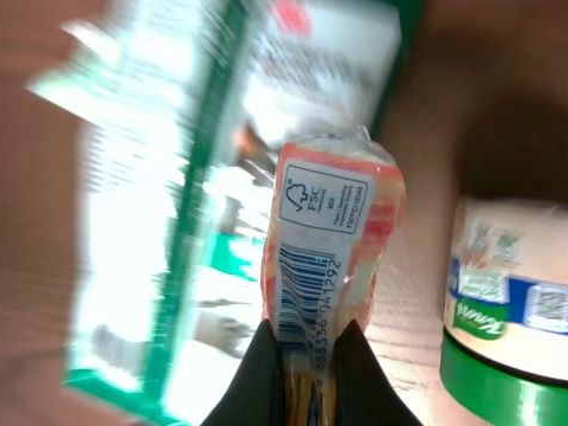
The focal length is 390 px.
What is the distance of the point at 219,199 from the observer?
0.602ft

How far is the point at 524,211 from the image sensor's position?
0.128 metres

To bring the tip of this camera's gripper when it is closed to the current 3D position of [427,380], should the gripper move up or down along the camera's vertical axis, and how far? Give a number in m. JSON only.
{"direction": "down", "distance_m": 0.056}

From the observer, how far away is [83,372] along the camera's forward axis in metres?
0.246

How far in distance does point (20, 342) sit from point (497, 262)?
1.016 ft

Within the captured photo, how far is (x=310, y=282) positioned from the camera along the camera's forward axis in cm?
7.6

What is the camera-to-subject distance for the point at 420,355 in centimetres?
20.3

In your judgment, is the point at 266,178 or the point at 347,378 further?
the point at 266,178

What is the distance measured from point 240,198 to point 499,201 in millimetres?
109

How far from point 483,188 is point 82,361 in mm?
254

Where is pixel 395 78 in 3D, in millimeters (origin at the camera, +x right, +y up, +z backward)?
(57, 68, -191)

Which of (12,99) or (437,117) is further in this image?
(12,99)

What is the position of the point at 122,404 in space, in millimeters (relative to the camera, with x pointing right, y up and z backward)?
(-100, -118, -241)

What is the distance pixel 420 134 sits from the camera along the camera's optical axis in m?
0.191

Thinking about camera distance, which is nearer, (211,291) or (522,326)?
(522,326)

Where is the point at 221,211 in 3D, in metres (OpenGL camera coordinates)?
(-0.029, 0.001, -0.185)

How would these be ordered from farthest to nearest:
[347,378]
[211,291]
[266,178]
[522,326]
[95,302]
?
1. [95,302]
2. [211,291]
3. [266,178]
4. [522,326]
5. [347,378]

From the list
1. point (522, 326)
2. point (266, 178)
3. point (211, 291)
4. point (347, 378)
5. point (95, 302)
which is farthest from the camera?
point (95, 302)

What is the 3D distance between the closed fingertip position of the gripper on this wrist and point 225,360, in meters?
0.127

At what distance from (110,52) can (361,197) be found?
17.8cm

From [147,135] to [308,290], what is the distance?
5.49 inches

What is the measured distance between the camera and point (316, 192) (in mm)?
72

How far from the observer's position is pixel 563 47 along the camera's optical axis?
0.169 metres

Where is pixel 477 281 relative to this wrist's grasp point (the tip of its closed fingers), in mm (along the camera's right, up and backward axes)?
(68, 9, -45)

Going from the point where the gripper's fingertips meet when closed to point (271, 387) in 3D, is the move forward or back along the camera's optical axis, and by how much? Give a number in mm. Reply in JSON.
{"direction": "back", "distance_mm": 31}

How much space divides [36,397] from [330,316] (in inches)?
11.69

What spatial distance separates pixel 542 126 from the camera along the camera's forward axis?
0.175 m
